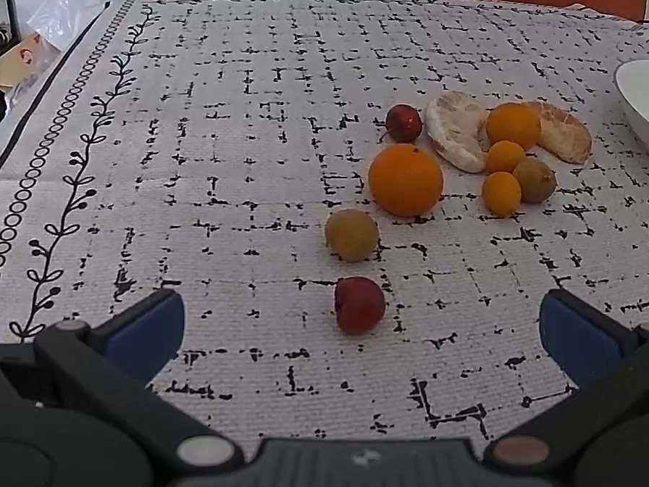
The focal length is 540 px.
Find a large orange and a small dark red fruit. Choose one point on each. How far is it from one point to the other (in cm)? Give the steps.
Large orange: at (404, 177), depth ≈ 29.0 cm
Small dark red fruit: at (404, 125), depth ≈ 35.7 cm
Difference across the image ≈ 3.3 cm
Depth difference = 35.7 - 29.0 = 6.7 cm
Straight-line distance = √(difference across the image² + depth difference²) = √(3.3² + 6.7²) = 7.5 cm
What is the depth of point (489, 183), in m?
0.312
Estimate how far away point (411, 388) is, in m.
0.213
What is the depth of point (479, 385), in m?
0.216
